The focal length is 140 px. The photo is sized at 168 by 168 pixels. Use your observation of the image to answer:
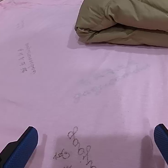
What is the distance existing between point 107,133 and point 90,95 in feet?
0.17

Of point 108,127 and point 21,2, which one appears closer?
point 108,127

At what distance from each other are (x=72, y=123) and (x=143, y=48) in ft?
0.51

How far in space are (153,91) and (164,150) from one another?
7.9 cm

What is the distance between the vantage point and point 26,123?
14.6cm

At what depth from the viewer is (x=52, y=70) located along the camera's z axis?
0.20 meters

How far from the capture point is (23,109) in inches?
6.34

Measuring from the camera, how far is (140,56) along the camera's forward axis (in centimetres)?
19.1

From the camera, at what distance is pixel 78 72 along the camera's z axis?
0.19 m

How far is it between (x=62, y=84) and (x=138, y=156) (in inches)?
4.78

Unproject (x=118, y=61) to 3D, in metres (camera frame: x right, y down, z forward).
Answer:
(0.047, -0.031, 0.191)

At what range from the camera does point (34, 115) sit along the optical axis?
0.499ft

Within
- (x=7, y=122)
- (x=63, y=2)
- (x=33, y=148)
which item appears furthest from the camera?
(x=63, y=2)

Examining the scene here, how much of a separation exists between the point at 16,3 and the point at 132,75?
1.854ft

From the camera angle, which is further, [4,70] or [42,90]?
[4,70]

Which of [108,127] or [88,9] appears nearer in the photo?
[108,127]

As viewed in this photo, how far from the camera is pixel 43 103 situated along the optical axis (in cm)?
16.3

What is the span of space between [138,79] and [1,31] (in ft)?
1.50

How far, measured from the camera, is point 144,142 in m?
0.11

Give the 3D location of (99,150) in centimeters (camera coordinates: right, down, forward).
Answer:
(1.2, 5.8, 11.4)

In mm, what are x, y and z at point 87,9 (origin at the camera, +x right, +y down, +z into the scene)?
(4, -113, 195)

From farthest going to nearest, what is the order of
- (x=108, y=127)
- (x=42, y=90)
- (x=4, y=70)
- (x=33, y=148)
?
(x=4, y=70) → (x=42, y=90) → (x=108, y=127) → (x=33, y=148)

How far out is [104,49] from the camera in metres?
0.22
